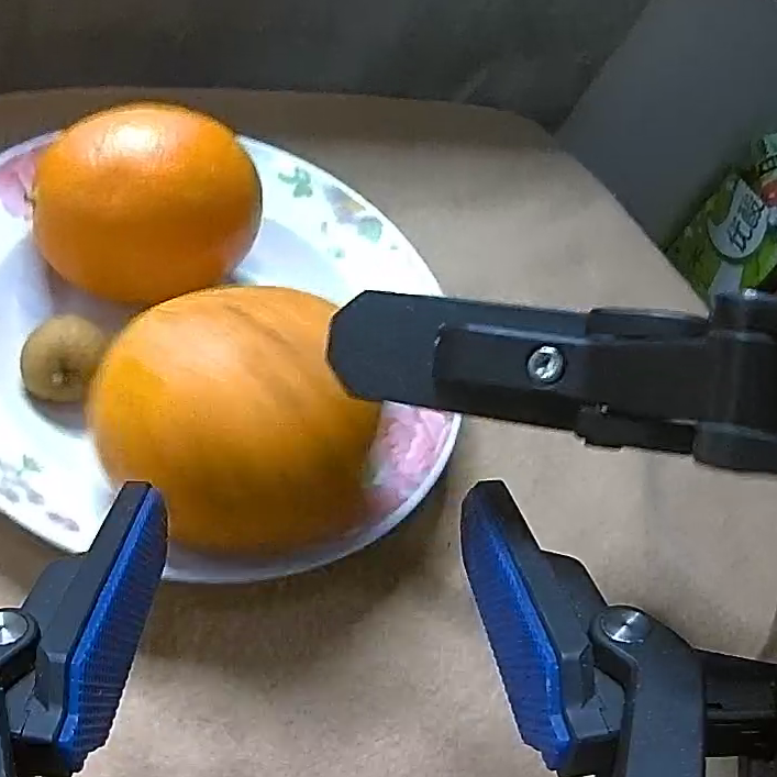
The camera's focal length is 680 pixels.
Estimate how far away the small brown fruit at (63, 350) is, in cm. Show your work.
Real size ≈ 2.8 cm
Opposite edges: (39, 404), (79, 315)
Apparent size = √((79 − 39)² + (404 − 315)²) = 98 px
Depth = focal length × real size / apparent size = 680 × 2.8 / 98 = 19.4 cm
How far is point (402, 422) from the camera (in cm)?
20.8
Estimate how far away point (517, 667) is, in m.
0.081
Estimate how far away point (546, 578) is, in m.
0.087
